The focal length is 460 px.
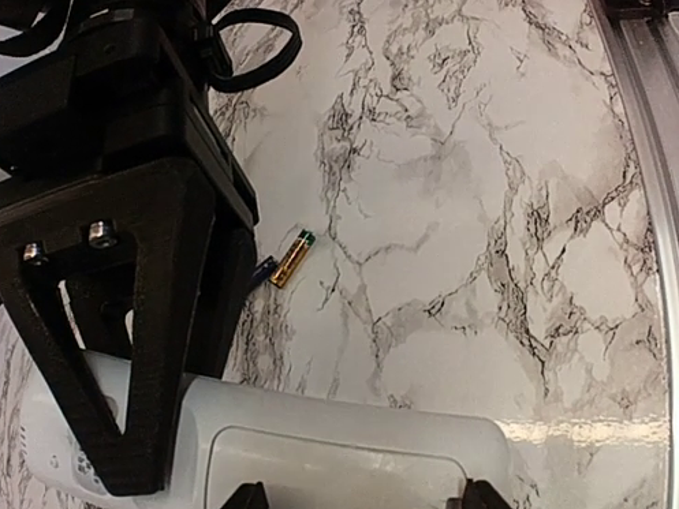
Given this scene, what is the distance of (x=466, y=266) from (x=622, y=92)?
163mm

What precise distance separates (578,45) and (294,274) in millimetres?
267

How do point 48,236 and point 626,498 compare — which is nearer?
point 48,236

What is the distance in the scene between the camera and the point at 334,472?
0.307 ft

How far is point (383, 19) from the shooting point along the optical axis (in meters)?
0.389

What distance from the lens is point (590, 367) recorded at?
205 mm

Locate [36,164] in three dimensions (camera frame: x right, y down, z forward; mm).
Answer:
(-77, -23, 98)

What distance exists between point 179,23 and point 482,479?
0.507 ft

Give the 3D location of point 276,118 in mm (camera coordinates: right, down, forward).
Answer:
(-56, -120, 392)

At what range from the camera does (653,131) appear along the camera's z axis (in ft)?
0.770

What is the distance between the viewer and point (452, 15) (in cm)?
35.2

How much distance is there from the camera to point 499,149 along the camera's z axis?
280 mm

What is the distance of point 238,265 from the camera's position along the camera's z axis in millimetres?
140

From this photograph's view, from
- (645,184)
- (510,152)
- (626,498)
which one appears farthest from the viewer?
(510,152)

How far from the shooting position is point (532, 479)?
196 mm

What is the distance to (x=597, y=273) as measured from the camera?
22.2cm

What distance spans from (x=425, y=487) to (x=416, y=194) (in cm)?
22.6

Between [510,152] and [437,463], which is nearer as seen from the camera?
[437,463]

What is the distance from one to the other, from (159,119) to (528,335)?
0.205 metres

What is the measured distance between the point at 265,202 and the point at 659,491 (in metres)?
0.322

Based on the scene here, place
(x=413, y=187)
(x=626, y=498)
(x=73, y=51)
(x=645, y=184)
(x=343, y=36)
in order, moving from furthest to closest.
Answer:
(x=343, y=36)
(x=413, y=187)
(x=645, y=184)
(x=626, y=498)
(x=73, y=51)

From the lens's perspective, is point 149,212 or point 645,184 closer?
point 149,212

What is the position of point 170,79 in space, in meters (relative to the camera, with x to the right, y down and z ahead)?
(-0.041, -0.042, 0.101)
